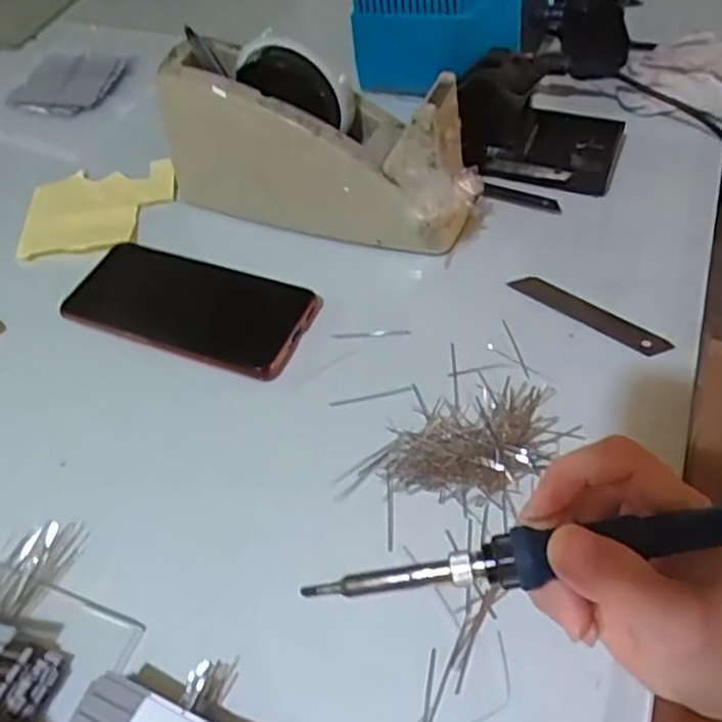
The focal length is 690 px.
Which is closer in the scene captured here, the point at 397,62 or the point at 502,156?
the point at 502,156

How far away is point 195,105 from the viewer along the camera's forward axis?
459 millimetres

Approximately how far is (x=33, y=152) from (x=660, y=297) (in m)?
0.527

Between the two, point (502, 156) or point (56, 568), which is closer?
point (56, 568)

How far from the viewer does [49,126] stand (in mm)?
620

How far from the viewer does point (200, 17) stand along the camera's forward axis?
0.877m

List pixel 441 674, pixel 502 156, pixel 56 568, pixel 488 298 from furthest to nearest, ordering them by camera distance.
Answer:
pixel 502 156 > pixel 488 298 > pixel 56 568 > pixel 441 674

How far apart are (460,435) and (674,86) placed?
350 millimetres

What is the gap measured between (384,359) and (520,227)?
0.493ft

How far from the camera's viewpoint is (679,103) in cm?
53.1

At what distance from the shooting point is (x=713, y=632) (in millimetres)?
236

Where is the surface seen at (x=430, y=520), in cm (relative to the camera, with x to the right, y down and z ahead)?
(3.5, 8.1, 35.0)

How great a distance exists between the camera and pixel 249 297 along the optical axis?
0.452m

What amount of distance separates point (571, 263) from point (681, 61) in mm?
215

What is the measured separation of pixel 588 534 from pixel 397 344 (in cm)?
20.8

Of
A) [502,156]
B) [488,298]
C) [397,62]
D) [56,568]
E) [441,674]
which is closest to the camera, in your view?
[441,674]

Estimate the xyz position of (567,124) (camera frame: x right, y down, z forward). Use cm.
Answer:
(16.2, -18.6, 54.0)

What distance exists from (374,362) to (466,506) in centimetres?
10.8

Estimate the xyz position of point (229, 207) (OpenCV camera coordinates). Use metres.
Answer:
(-0.098, -0.115, 0.513)

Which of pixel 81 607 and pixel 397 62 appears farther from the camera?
pixel 397 62

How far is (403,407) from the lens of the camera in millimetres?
391

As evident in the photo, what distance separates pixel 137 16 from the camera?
2.852ft

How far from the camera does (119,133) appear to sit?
606 millimetres
